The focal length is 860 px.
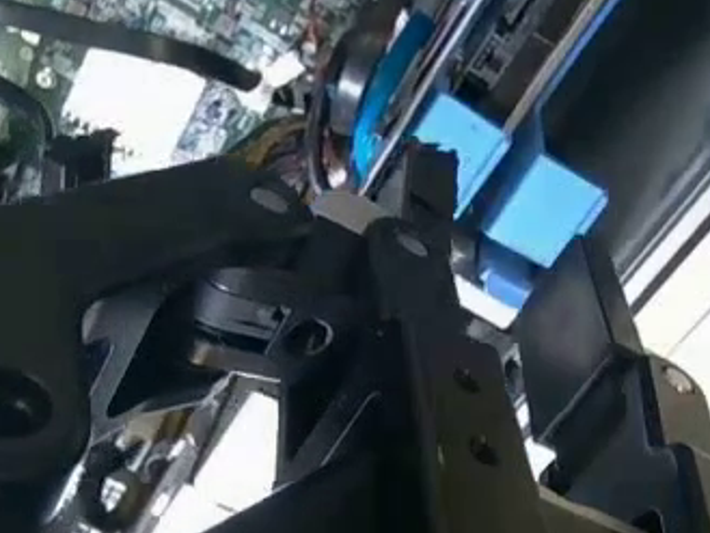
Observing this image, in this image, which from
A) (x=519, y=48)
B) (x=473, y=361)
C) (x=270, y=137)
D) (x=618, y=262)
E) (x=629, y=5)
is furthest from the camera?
(x=629, y=5)

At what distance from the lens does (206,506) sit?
0.265 metres

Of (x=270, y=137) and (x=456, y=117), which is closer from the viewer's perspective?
(x=456, y=117)

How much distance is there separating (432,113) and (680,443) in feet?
0.407

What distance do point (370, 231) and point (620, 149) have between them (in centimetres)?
16.6

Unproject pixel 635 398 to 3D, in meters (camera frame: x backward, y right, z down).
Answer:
(-0.109, 0.037, 0.017)

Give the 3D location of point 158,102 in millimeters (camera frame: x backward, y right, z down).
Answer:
(-351, -76, -65)

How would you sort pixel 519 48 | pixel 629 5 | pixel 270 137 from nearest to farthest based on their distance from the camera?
1. pixel 519 48
2. pixel 270 137
3. pixel 629 5

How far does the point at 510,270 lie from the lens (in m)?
0.221

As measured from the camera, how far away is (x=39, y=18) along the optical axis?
8.92 inches

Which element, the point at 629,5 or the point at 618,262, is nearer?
the point at 618,262

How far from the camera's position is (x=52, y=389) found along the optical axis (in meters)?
0.071

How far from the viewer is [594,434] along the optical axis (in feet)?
0.378

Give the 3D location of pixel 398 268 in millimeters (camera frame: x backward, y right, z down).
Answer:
(-106, 6, 0)

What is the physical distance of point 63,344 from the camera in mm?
76

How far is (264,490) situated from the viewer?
26.0 cm

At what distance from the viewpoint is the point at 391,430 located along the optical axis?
85mm

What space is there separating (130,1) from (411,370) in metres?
0.292

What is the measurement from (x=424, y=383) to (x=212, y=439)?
19.3 cm

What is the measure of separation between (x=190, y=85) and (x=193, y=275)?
265 mm

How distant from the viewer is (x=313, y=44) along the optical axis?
1.108 ft

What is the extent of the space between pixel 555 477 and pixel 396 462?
0.150 feet
